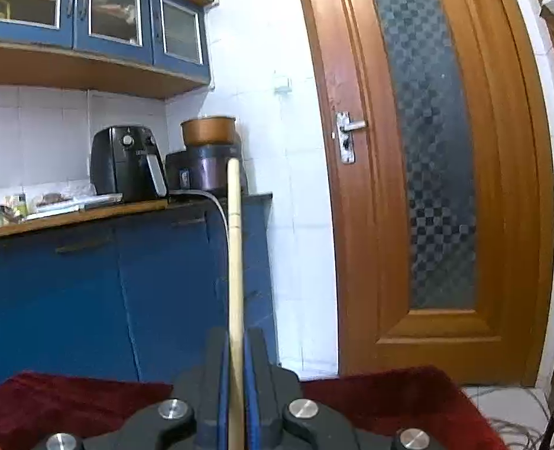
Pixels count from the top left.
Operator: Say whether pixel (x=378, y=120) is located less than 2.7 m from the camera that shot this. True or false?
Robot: true
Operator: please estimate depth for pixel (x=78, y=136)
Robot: 1.25 m
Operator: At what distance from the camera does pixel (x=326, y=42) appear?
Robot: 1.22 m
